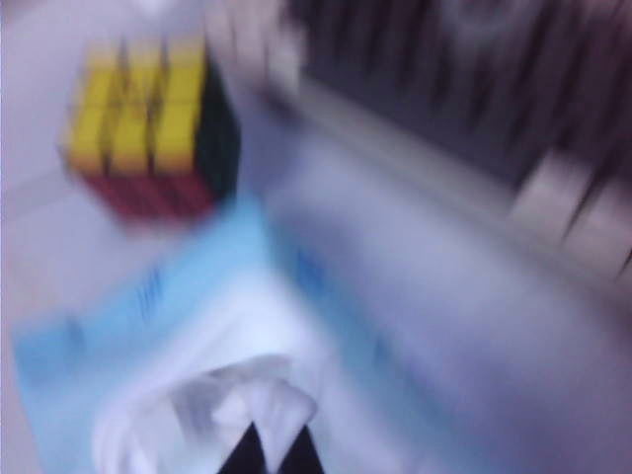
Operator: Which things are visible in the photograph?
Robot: A puzzle cube, a packet-like item and a dark ribbed object
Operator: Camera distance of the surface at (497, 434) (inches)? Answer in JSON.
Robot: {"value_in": 7}
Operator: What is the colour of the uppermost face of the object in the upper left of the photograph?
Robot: The uppermost face is yellow.
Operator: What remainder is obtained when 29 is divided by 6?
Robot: The remainder is 5.
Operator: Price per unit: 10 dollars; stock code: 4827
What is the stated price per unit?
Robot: 10 dollars
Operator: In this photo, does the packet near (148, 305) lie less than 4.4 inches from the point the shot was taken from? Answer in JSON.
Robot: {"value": false}
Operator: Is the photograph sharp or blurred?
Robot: Blurred
